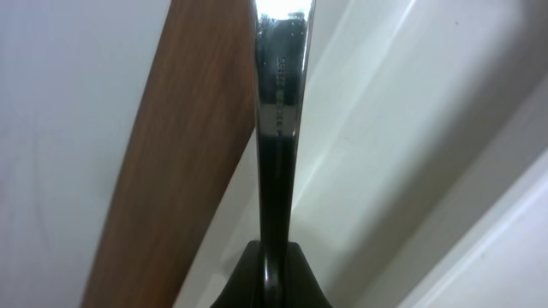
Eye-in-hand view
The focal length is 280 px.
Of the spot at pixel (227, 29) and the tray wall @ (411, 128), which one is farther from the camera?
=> spot at pixel (227, 29)
